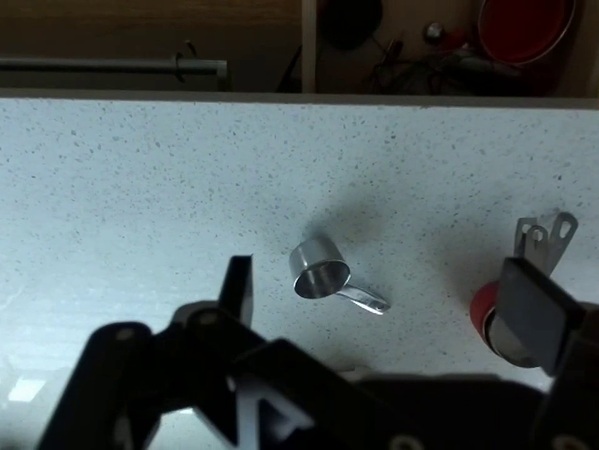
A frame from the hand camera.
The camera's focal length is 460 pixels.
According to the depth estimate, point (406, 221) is 418 mm from the camera.
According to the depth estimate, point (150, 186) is 418 mm from the camera.
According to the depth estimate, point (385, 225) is 421 mm from the camera.
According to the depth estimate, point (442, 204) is 407 mm from the camera.
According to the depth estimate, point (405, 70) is 491 mm from the camera.
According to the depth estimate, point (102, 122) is 392 mm from the camera.
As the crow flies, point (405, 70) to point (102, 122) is 309 mm.
